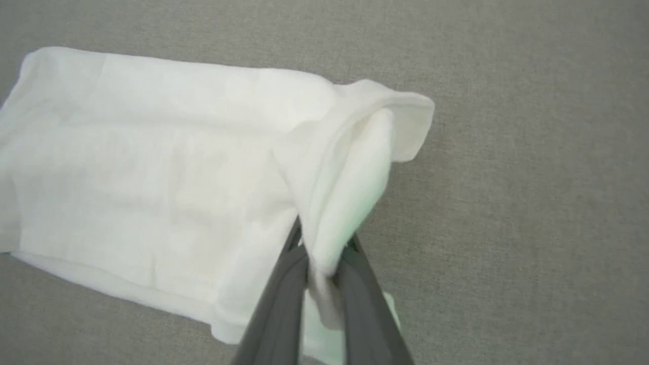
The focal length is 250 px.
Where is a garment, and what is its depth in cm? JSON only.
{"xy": [152, 167], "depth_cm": 18.1}
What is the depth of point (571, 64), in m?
0.20
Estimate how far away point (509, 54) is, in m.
0.20
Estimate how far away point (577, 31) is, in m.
0.21
